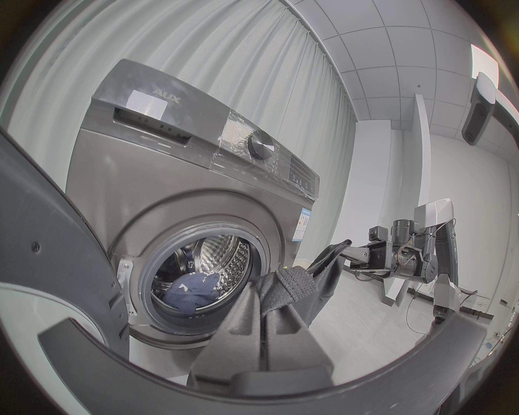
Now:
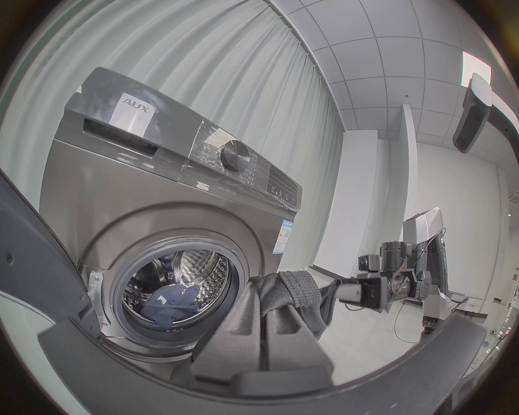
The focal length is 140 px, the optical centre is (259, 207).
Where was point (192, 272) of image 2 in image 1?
[211, 261]
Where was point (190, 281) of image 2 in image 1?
[209, 270]
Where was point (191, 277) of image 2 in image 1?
[210, 266]
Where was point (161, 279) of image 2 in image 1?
[181, 268]
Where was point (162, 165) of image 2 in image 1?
[194, 153]
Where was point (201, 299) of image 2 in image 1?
[220, 287]
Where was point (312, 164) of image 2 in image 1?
[325, 154]
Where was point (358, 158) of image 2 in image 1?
[371, 148]
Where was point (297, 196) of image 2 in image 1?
[315, 185]
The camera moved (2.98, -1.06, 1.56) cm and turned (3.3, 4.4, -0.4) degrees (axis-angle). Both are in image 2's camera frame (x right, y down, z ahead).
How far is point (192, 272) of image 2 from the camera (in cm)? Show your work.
Match in image 1: (211, 261)
Lens distortion: too large to triangulate
Estimated depth ≈ 51.4 cm
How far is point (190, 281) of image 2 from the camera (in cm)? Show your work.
Match in image 1: (209, 270)
Lens distortion: too large to triangulate
Estimated depth ≈ 49.1 cm
